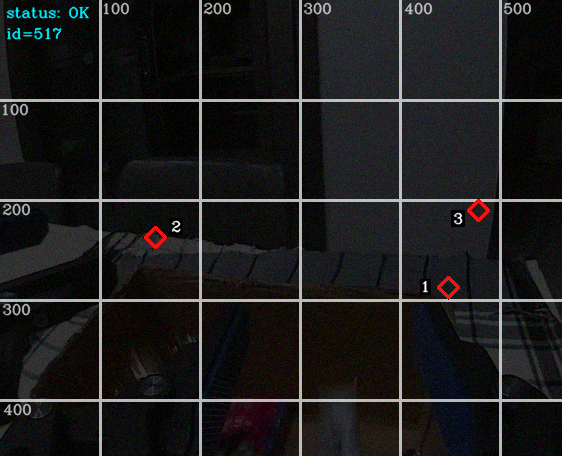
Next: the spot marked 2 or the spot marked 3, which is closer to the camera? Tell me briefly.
The spot marked 2 is the nearer one.
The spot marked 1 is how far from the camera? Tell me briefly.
Around 48.6 cm.
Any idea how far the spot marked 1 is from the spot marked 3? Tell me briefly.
91.6 cm
